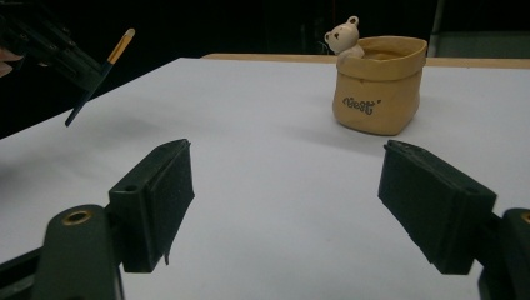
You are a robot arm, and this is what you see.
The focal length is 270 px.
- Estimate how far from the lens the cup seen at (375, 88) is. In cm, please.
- 24.0 centimeters
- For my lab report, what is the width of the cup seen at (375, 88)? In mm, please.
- 75 millimeters
